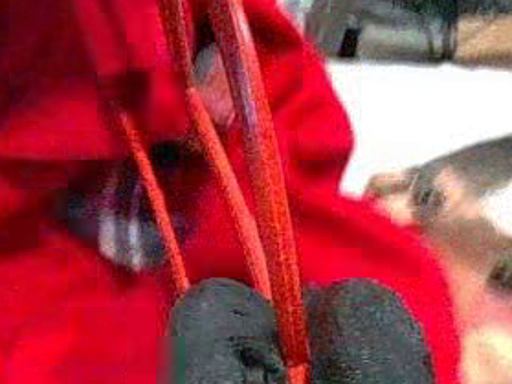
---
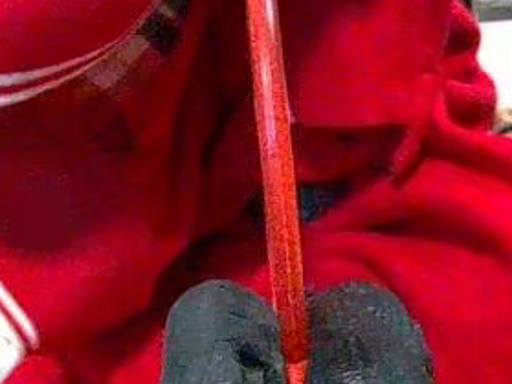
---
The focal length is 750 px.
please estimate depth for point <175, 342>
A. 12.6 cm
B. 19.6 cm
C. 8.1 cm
C
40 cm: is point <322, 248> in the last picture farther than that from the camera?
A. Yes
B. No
B
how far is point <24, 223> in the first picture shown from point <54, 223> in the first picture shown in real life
1.1 cm.
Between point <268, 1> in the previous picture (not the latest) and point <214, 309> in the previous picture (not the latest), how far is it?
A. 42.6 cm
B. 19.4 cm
B
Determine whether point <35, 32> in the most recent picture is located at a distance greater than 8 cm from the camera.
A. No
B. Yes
B
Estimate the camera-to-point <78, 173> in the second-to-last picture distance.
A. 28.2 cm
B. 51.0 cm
A
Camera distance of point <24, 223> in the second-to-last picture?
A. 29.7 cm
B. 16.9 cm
A
